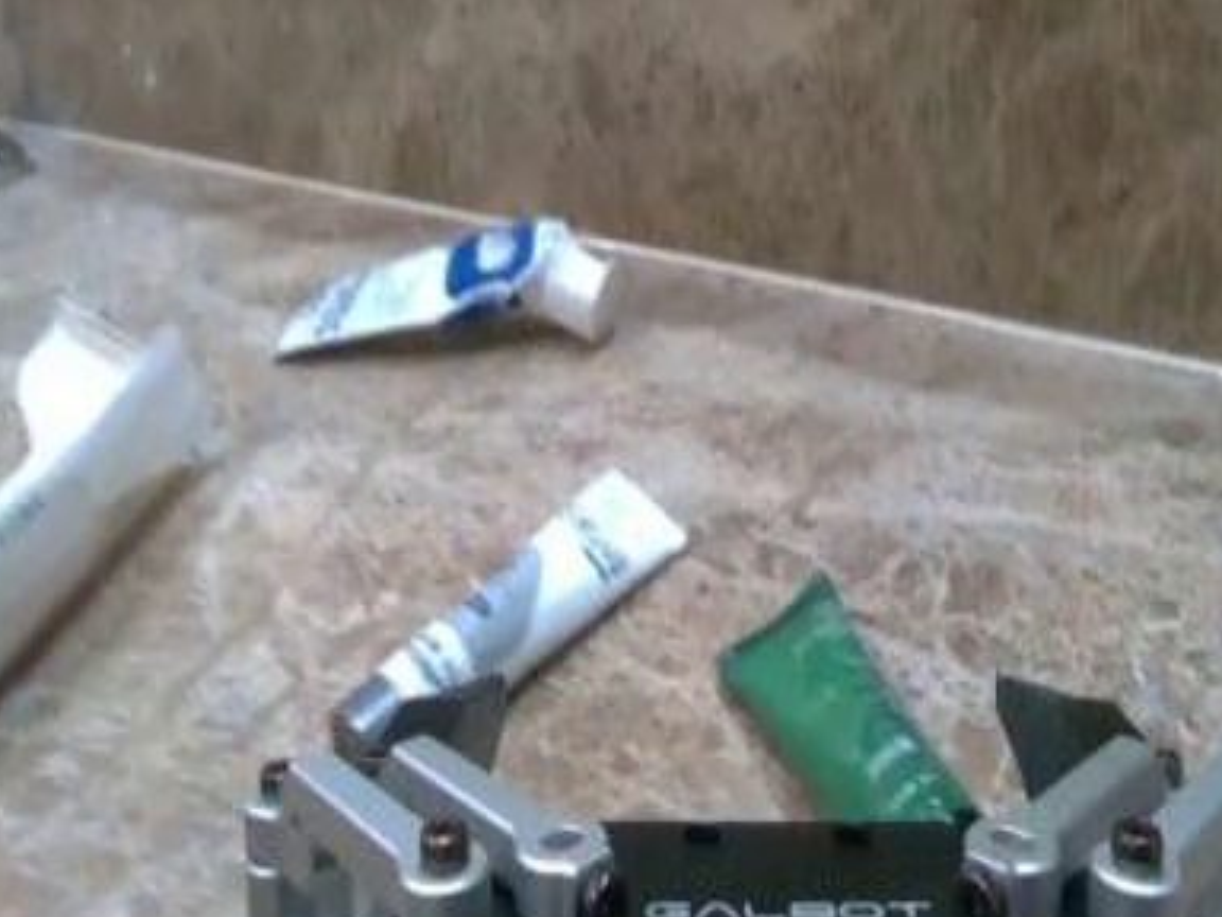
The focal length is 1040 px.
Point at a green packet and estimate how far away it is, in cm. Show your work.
Position in the image: (800, 676)
Endpoints: (788, 762), (892, 695)
Span in the image = √((892 - 788)² + (762 - 695)²) = 124 px
Real span ≈ 2.9 cm
Depth = focal length × real span / span in the image = 1040 × 2.9 / 124 = 24.3 cm
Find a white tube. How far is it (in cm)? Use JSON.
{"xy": [112, 412], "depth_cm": 34.4}
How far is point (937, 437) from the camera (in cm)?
36.3
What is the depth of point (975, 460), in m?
0.353
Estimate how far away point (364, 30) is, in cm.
54.6
